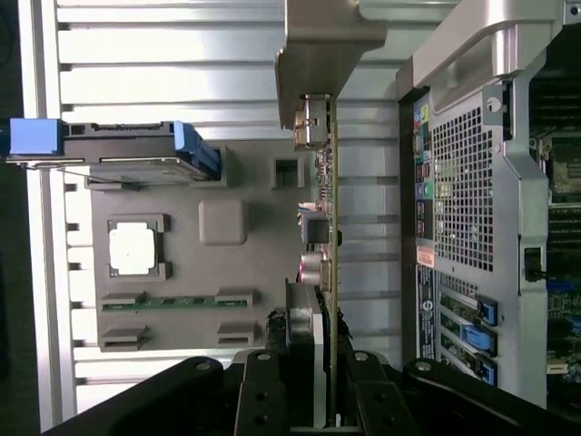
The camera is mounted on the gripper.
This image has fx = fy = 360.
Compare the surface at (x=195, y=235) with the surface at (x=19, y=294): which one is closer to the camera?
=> the surface at (x=195, y=235)
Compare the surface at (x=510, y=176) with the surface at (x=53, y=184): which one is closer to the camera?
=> the surface at (x=510, y=176)
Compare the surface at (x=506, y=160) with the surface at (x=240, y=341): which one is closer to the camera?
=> the surface at (x=506, y=160)
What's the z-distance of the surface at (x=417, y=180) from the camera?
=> 13.6 in
